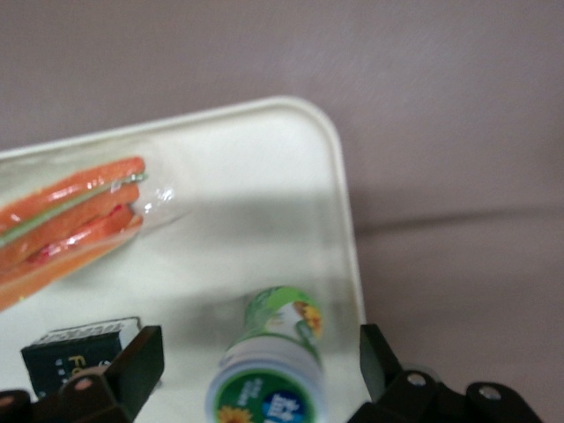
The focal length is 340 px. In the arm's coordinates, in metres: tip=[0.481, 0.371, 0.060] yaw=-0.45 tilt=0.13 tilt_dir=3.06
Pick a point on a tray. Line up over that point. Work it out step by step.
Tray: pixel (339, 176)
Going straight down, the gripper lands at: (284, 275)
Error right in the image ≈ 0.035 m
Error up in the image ≈ 0.063 m
Image right, in the arm's axes = (cos(yaw), sin(yaw)) = (cos(-0.45), sin(-0.45)) = (0.900, -0.435)
Image up, in the arm's axes = (-sin(yaw), cos(yaw)) = (0.435, 0.900)
Move = error right × image right + error up × image up = 0.035 × (0.900, -0.435) + 0.063 × (0.435, 0.900) = (0.059, 0.041) m
New position = tip + move = (0.481, 0.371) + (0.059, 0.041) = (0.540, 0.412) m
Distance to move = √(0.059² + 0.041²) = 0.072 m
Already lined up (within 0.02 m)? 0.072 ≥ 0.02, so no
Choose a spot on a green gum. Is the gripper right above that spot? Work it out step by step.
Green gum: pixel (275, 371)
Going straight down, the gripper lands at: (284, 275)
Error right in the image ≈ 0.007 m (as if seen from straight overhead; perspective puts the point's pixel left of the landing spot)
Error up in the image ≈ -0.012 m
Image right, in the arm's axes = (cos(yaw), sin(yaw)) = (cos(-0.45), sin(-0.45)) = (0.900, -0.435)
Image up, in the arm's axes = (-sin(yaw), cos(yaw)) = (0.435, 0.900)
Move = error right × image right + error up × image up = 0.007 × (0.900, -0.435) + (-0.012) × (0.435, 0.900) = (0.001, -0.014) m
New position = tip + move = (0.481, 0.371) + (0.001, -0.014) = (0.482, 0.357) m
Distance to move = √(0.001² + (-0.014)²) = 0.014 m
Lined up (within 0.02 m)? 0.014 < 0.02, so yes
